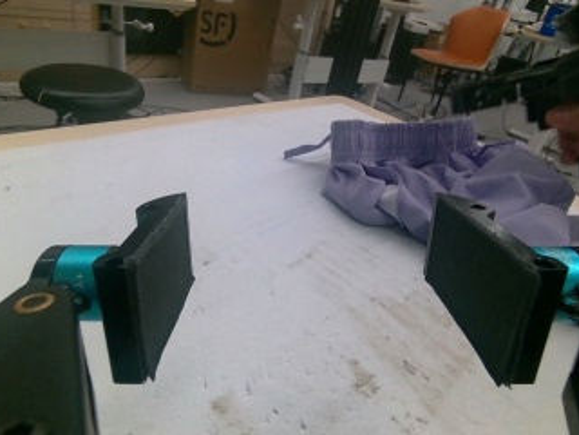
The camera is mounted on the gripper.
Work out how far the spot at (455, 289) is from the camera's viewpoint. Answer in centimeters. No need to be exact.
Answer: ~10cm
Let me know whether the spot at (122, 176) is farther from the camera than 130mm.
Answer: yes
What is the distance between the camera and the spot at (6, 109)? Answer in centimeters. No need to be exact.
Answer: ~176cm
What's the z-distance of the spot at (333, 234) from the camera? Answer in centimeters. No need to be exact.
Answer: ~32cm
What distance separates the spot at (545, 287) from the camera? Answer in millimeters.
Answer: ~71mm
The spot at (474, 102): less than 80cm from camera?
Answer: yes
